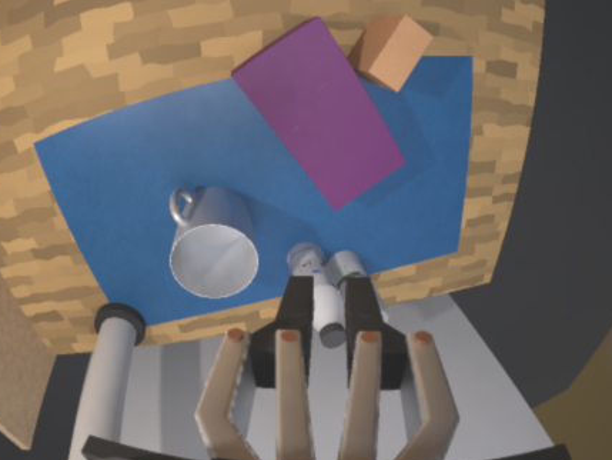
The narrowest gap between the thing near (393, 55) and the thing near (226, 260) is 0.203 metres.
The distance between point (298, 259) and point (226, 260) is 0.100 metres.
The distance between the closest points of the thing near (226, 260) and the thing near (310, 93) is 0.086 metres.
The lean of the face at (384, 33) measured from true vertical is 1°.
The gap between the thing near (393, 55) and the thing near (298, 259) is 0.238 metres.
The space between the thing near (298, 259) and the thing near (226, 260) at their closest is 0.073 metres.
